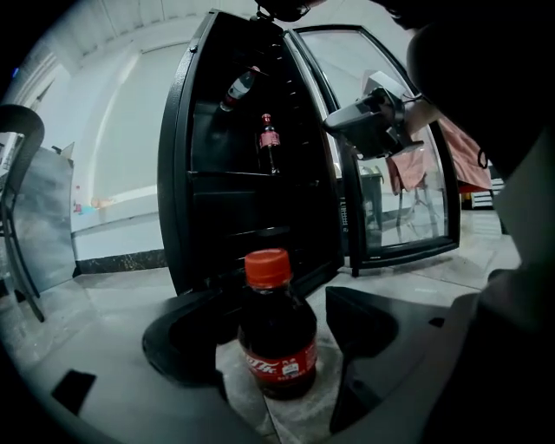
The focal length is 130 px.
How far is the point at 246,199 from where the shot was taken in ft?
1.201

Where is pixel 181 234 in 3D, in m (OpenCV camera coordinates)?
(-0.109, 0.012, 0.129)

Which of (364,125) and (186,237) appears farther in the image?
(364,125)

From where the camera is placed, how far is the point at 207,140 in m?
0.422

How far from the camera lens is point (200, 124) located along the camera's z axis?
402mm

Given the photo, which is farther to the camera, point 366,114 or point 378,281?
point 378,281

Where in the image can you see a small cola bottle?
(278, 346)

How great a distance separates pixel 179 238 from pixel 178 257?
2.2 centimetres

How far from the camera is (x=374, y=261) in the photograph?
0.274 metres

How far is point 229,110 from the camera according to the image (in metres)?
0.461

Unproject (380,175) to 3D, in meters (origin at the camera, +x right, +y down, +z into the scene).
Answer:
(0.376, -0.177, 0.394)

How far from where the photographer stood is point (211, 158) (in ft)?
1.426

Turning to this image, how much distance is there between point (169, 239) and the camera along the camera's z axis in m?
0.125

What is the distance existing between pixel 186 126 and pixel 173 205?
0.108m

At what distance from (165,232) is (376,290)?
15.41 inches

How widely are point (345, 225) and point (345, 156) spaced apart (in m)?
0.253

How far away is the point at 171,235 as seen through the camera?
0.126 m

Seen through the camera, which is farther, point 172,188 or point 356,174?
point 356,174
